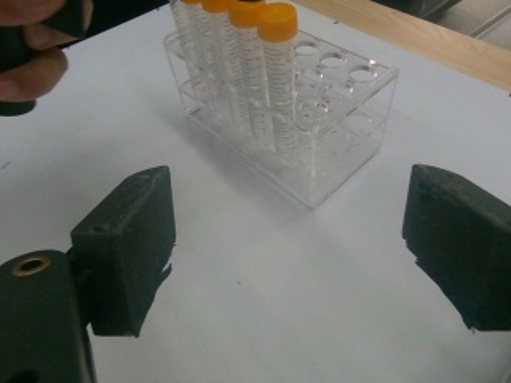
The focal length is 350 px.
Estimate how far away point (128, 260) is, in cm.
7.2
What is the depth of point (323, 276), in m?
0.214
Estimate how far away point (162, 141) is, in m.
0.299
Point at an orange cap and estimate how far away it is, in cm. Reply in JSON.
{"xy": [278, 18], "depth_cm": 17.0}
